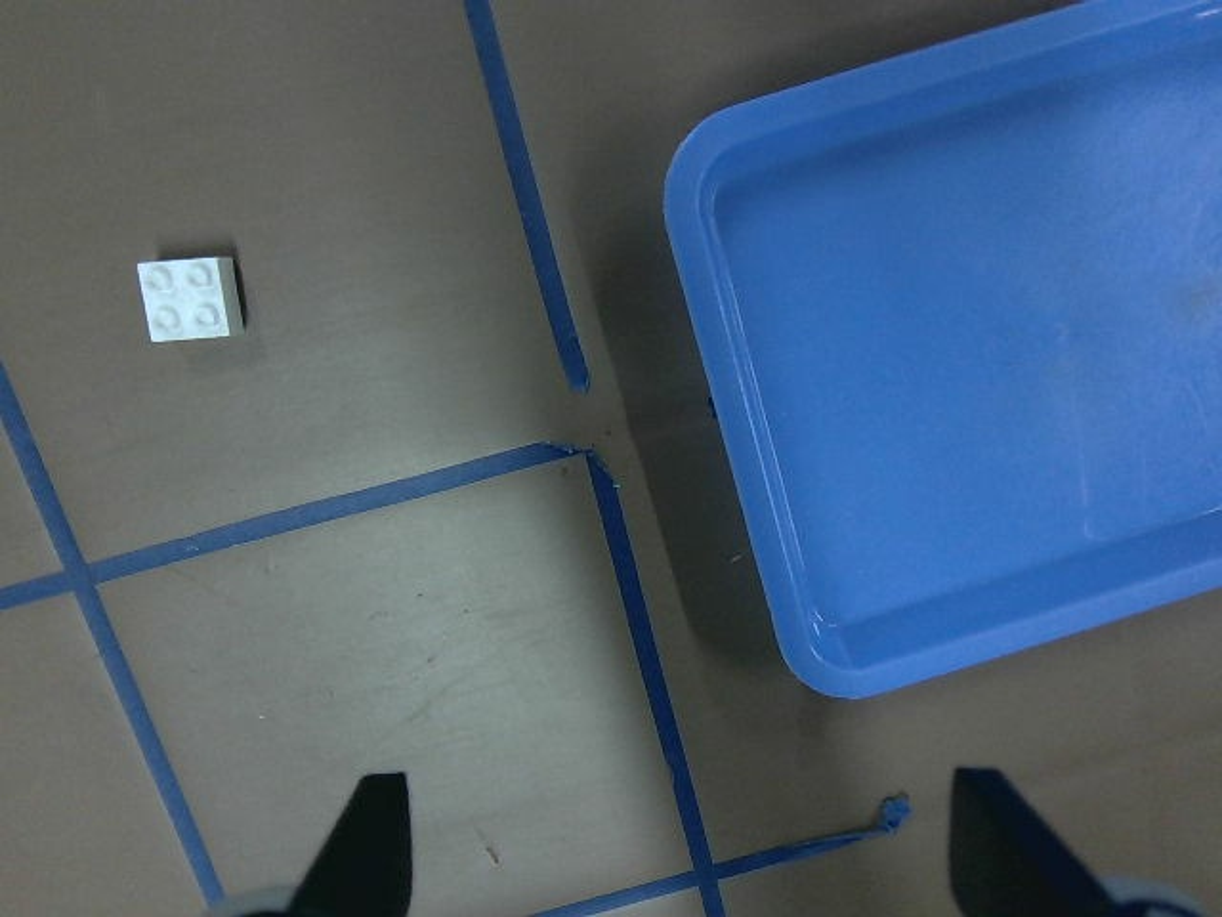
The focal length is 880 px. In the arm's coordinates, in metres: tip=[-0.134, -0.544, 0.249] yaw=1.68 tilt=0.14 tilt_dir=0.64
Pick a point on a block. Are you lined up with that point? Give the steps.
Block: at (188, 295)
Spot straight below the gripper: (603, 464)
Error right in the picture ≈ -0.173 m
Error up in the picture ≈ 0.079 m
Picture right, in the arm's axes = (cos(yaw), sin(yaw)) = (cos(1.68), sin(1.68)) = (-0.109, 0.994)
Picture up, in the arm's axes = (-sin(yaw), cos(yaw)) = (-0.994, -0.109)
Move = error right × picture right + error up × picture up = -0.173 × (-0.109, 0.994) + 0.079 × (-0.994, -0.109) = (-0.060, -0.181) m
Goal = tip + move = (-0.134, -0.544) + (-0.060, -0.181) = (-0.194, -0.725) m
Length of the move = √((-0.060)² + (-0.181)²) = 0.191 m
Lined up (within 0.02 m)? 0.191 ≥ 0.02, so no
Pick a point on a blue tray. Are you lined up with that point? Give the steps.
Blue tray: at (948, 249)
Spot straight below the gripper: (603, 464)
Error right in the picture ≈ 0.156 m
Error up in the picture ≈ 0.095 m
Picture right, in the arm's axes = (cos(yaw), sin(yaw)) = (cos(1.68), sin(1.68)) = (-0.109, 0.994)
Picture up, in the arm's axes = (-sin(yaw), cos(yaw)) = (-0.994, -0.109)
Move = error right × picture right + error up × picture up = 0.156 × (-0.109, 0.994) + 0.095 × (-0.994, -0.109) = (-0.111, 0.145) m
Goal = tip + move = (-0.134, -0.544) + (-0.111, 0.145) = (-0.245, -0.399) m
Length of the move = √((-0.111)² + 0.145²) = 0.183 m
Lined up (within 0.02 m)? 0.183 ≥ 0.02, so no
